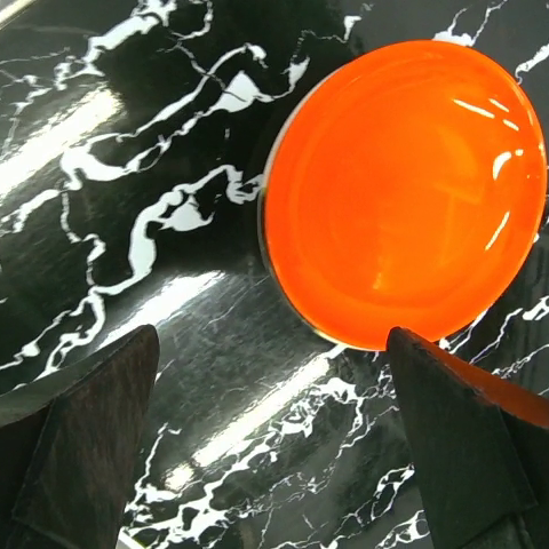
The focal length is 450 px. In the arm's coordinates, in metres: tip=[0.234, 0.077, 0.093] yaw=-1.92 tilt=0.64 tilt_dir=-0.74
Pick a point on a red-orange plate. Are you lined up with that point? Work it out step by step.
Red-orange plate: pixel (403, 205)
Going straight down, the gripper lands at: (231, 270)
Error right in the picture ≈ 0.082 m
Error up in the picture ≈ 0.035 m
Picture right, in the arm's axes = (cos(yaw), sin(yaw)) = (cos(-1.92), sin(-1.92)) = (-0.342, -0.940)
Picture up, in the arm's axes = (-sin(yaw), cos(yaw)) = (0.940, -0.342)
Move = error right · picture right + error up · picture up = 0.082 · (-0.342, -0.940) + 0.035 · (0.940, -0.342) = (0.005, -0.089) m
Target = tip + move = (0.234, 0.077) + (0.005, -0.089) = (0.239, -0.012) m
Distance to move = √(0.005² + (-0.089)²) = 0.089 m
Lined up (within 0.02 m)? 0.089 ≥ 0.02, so no
